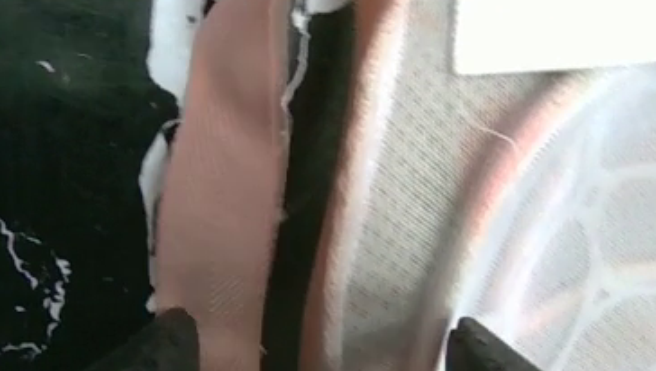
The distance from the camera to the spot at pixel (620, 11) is 15 cm.
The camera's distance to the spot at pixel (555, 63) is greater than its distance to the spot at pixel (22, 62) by 3 cm.
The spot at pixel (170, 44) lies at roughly 13 cm from the camera.
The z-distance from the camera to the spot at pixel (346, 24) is 14 cm.
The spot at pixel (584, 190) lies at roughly 18 cm from the camera.
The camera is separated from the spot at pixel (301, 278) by 15 cm.
